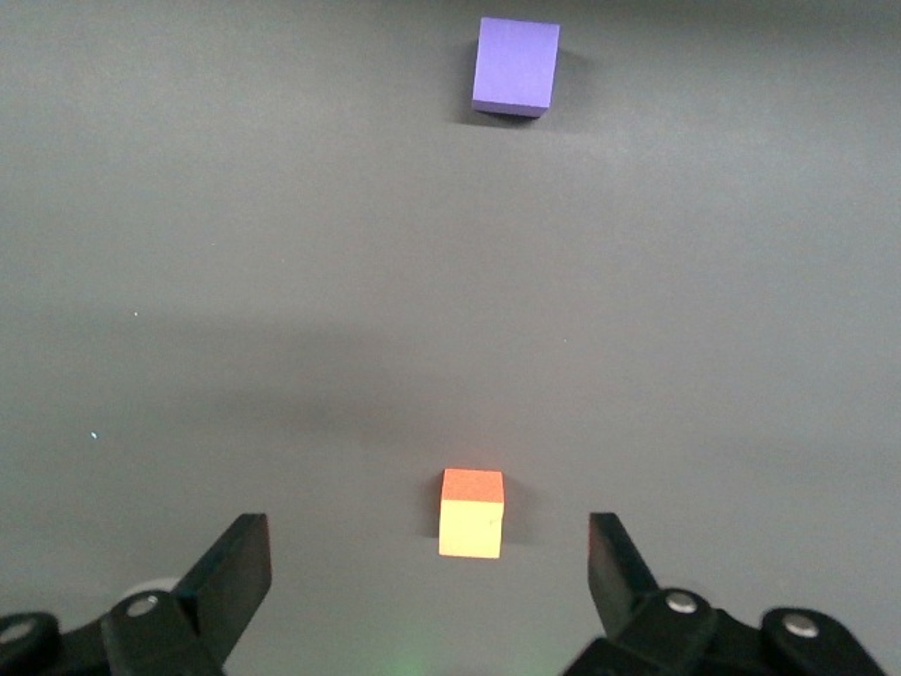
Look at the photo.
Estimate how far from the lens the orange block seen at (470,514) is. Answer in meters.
roughly 0.512 m
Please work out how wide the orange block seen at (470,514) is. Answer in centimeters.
roughly 6.0 cm
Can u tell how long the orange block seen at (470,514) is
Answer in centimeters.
roughly 8.4 cm
